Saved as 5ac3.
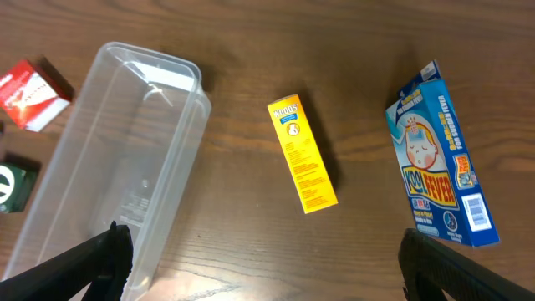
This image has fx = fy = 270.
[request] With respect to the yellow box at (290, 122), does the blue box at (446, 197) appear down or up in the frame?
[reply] down
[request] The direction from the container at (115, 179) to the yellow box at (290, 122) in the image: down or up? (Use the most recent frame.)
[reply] up
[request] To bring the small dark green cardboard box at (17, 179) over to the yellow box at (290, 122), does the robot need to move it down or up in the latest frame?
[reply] up
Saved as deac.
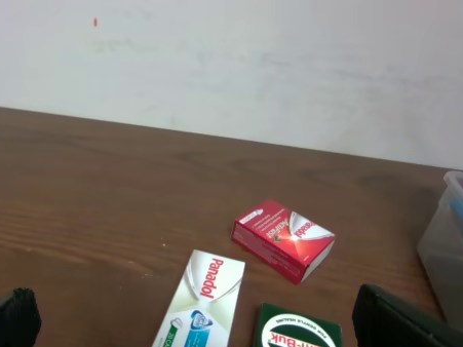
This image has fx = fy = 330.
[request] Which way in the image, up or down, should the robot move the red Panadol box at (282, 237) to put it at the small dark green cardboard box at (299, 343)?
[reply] down
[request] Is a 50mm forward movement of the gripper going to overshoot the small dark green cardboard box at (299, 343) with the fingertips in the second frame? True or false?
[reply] False.
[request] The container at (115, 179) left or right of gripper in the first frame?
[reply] left
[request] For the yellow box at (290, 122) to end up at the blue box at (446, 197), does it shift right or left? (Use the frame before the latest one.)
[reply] right
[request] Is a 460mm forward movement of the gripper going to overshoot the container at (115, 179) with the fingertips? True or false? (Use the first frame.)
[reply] True.
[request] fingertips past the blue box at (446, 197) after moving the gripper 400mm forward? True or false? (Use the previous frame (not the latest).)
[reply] True.
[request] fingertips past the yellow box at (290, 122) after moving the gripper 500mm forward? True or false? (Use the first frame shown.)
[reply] True.
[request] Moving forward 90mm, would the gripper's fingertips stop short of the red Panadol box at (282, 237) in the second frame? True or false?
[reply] True.
